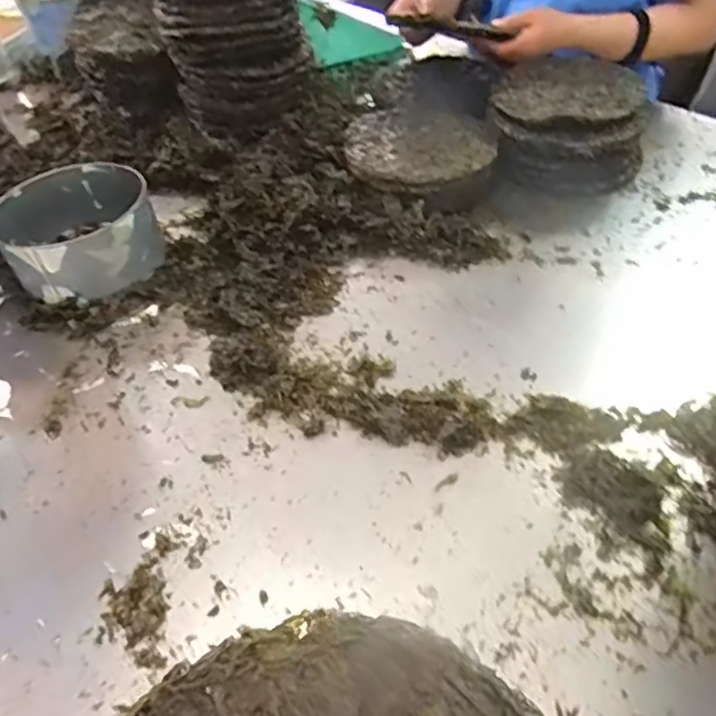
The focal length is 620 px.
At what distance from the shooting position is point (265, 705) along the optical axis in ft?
0.75

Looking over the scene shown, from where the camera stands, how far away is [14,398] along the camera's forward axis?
25.63 inches

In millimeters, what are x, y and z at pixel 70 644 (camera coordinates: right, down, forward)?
(-217, 216, 470)

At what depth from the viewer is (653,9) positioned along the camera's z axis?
3.200ft

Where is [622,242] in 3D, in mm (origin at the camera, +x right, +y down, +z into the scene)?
(330, -145, 778)

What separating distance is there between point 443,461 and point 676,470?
202 mm

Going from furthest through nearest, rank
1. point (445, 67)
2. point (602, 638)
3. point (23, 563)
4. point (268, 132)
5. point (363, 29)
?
point (363, 29)
point (445, 67)
point (268, 132)
point (23, 563)
point (602, 638)

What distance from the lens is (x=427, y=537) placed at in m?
0.51

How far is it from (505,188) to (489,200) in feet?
0.09

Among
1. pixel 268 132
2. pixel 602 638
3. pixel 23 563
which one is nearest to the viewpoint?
pixel 602 638

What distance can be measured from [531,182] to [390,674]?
759 millimetres

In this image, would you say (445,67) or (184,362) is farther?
(445,67)

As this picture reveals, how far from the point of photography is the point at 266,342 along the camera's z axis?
0.67 m

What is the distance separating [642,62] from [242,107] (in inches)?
26.12

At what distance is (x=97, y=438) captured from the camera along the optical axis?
1.984 feet

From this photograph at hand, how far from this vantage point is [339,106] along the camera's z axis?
1.03 m

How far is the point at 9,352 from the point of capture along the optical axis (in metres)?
0.70

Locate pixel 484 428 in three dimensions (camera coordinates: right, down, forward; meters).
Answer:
(0.119, 0.066, 0.585)

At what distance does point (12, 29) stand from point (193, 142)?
0.79 meters

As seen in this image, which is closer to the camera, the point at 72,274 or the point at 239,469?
the point at 239,469

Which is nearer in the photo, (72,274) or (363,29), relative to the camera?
(72,274)

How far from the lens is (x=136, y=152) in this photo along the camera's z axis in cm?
97.8

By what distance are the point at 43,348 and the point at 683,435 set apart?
66.9 cm
